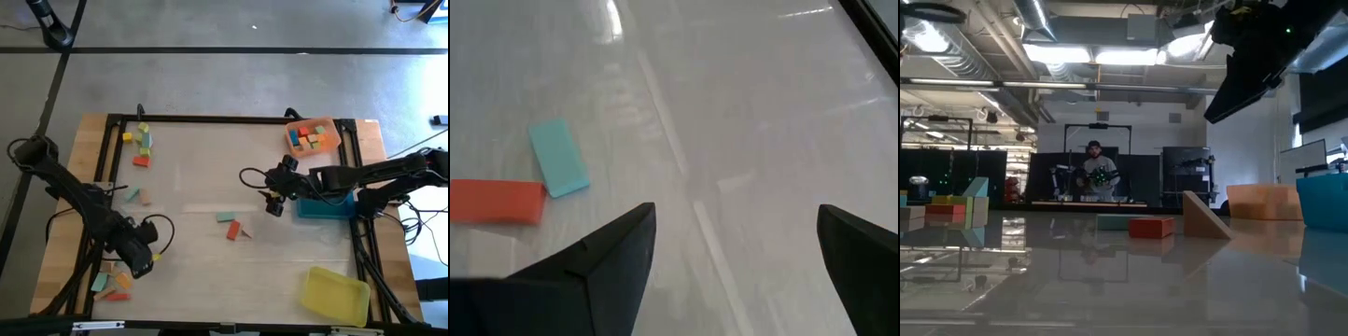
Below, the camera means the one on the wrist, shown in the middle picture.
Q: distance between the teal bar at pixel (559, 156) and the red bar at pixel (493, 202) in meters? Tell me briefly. 0.055 meters or so.
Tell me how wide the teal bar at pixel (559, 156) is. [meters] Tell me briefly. About 0.032 meters across.
